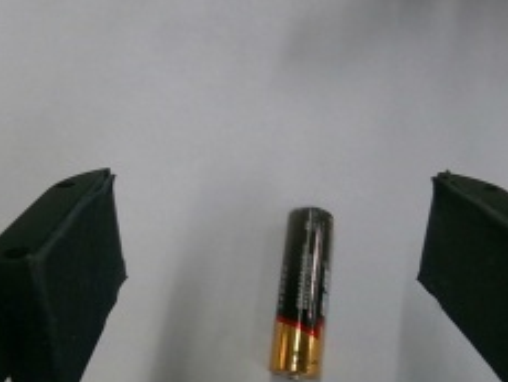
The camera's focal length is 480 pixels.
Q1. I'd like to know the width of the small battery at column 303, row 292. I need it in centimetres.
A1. About 1.3 cm

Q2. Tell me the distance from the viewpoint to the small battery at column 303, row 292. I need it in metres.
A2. About 0.134 m

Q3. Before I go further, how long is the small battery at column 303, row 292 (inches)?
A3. About 1.9 in

